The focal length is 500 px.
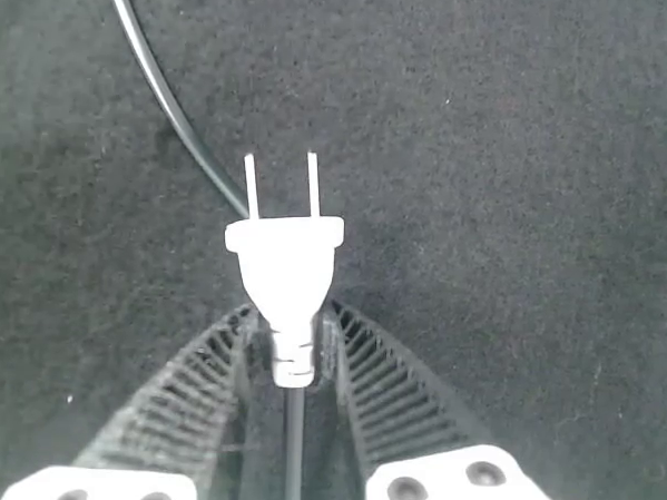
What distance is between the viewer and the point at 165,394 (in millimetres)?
93

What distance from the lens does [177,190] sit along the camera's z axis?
15.3cm

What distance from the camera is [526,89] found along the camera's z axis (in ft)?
0.539

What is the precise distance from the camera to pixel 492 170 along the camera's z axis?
0.161 m

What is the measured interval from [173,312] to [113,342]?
0.062ft

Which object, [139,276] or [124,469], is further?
[139,276]

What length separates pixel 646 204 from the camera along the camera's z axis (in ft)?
0.533

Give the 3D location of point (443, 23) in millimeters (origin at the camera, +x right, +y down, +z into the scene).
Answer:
(36, -74, 165)

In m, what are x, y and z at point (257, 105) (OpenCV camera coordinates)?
(-0.024, -0.045, 0.158)

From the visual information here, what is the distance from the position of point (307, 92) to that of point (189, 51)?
0.128 ft

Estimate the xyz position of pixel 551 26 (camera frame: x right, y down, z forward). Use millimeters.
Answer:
(72, -74, 167)

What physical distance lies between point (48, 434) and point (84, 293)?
4.1cm

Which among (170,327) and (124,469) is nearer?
(124,469)

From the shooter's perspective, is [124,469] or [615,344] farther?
[615,344]

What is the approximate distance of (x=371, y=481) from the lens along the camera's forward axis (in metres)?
0.077

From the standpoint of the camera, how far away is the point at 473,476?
79 millimetres

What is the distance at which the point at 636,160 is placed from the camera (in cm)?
16.4

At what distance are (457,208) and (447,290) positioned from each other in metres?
0.026

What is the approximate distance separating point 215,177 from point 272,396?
6.8 cm

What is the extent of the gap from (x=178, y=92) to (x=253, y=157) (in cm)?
3.1

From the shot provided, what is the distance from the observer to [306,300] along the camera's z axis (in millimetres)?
114
